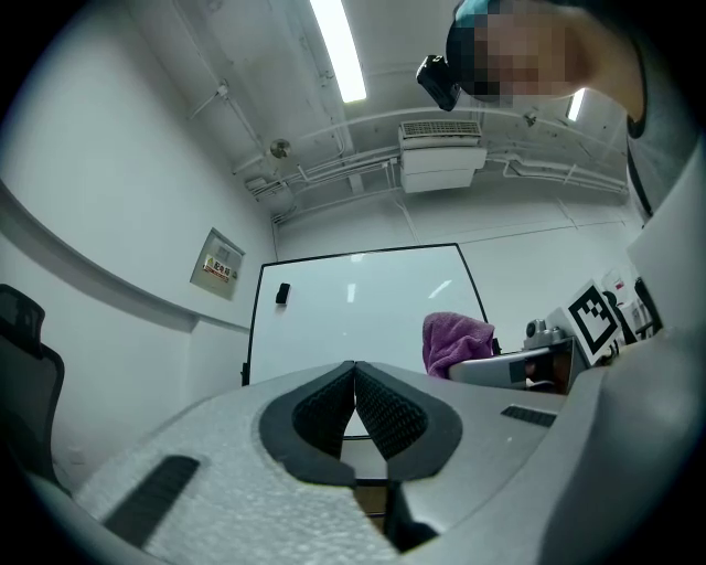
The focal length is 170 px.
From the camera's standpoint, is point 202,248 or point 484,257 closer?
point 202,248

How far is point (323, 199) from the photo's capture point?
2.224m

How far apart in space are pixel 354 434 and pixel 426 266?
86.4 centimetres

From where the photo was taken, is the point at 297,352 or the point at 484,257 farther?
the point at 484,257

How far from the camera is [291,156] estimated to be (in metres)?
1.663

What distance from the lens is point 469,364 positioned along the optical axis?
123mm

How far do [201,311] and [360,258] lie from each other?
127.2cm

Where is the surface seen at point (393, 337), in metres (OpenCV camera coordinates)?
(0.198, 0.260, 0.711)

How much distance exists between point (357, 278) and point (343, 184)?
178.0 cm

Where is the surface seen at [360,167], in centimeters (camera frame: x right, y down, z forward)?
(13.1, -131.7, 173.9)

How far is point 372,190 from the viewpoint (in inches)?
81.79

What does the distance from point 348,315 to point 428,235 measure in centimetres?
144.6

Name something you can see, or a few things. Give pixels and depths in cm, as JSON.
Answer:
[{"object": "cloth", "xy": [455, 341], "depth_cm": 15.2}]

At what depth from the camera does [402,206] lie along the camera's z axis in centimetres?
186.2

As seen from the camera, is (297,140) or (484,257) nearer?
(297,140)

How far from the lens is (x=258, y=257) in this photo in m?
1.824

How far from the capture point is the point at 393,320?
745mm

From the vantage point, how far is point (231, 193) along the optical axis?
1.461 meters
